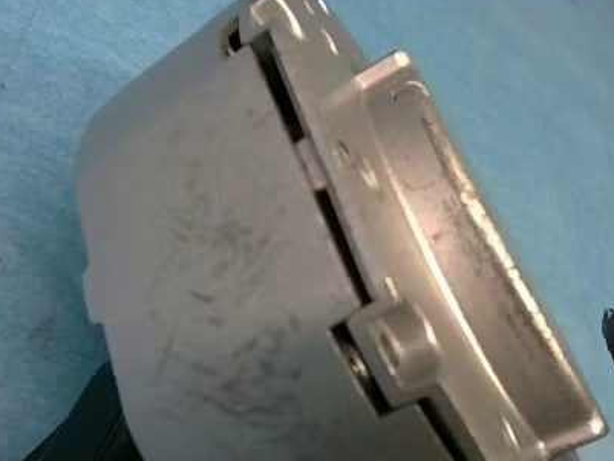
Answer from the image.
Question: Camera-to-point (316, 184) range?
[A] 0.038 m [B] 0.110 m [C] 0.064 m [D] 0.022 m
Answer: [C] 0.064 m

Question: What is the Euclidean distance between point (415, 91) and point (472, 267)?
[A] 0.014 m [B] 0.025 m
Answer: [B] 0.025 m

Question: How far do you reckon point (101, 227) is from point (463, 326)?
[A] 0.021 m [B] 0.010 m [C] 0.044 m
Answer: [C] 0.044 m

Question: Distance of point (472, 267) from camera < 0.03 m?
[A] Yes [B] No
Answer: [B] No

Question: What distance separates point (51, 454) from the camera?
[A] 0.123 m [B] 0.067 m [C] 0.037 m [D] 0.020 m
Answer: [B] 0.067 m

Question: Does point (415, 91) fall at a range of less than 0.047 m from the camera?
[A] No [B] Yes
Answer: [A] No

